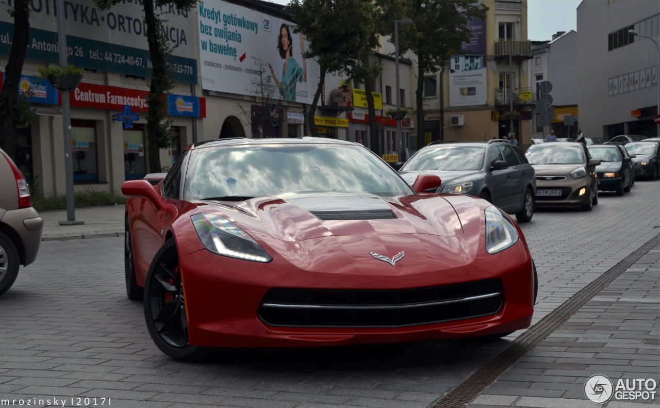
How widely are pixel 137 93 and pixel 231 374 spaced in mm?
26838

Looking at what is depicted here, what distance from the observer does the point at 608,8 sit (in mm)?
70000

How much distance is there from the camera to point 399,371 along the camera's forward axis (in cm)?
450

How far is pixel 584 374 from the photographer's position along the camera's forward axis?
437cm

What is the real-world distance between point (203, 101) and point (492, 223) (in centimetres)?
3051

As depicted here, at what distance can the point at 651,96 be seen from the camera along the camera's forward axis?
59.8 meters

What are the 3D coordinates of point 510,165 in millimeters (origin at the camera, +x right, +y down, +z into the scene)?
(3372, -721, 15383)

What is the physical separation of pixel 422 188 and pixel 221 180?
1.50m

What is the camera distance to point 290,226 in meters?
4.71

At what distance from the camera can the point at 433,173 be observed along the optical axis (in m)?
14.0

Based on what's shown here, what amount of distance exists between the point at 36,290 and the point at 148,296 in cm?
386

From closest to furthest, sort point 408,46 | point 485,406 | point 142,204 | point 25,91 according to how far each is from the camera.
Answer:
1. point 485,406
2. point 142,204
3. point 25,91
4. point 408,46

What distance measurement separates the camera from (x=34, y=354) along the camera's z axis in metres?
5.20

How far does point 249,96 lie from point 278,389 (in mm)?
34921

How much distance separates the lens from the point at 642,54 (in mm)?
61812

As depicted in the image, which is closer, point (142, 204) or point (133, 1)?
point (142, 204)

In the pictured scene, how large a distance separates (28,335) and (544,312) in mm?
3804

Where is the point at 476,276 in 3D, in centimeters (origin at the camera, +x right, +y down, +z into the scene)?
(79, 39, 447)

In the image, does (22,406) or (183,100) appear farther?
(183,100)

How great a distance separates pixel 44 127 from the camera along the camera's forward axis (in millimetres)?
25500

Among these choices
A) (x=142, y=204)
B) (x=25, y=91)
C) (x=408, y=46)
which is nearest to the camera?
(x=142, y=204)

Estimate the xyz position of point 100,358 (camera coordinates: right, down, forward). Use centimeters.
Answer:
(-140, 94, 503)

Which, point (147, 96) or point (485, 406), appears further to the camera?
point (147, 96)
